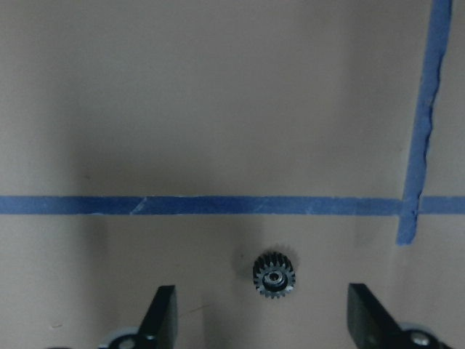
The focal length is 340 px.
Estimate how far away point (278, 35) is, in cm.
15.1
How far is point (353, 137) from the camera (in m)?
0.164
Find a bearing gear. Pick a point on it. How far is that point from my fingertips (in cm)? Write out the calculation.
Where the fingertips would meet: at (260, 296), depth: about 16.0 cm
Bearing gear: at (273, 270), depth: about 17.4 cm
Forward = object depth - fingertip depth = 17.4 - 16.0 = 1.4 cm
Right of the fingertips: about 0.8 cm
Down from the fingertips: about -0.9 cm
Distance = sqrt(forward^2 + right^2 + down^2) = sqrt(1.4^2 + 0.8^2 + (-0.9)^2) = 1.8 cm
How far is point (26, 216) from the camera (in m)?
0.174
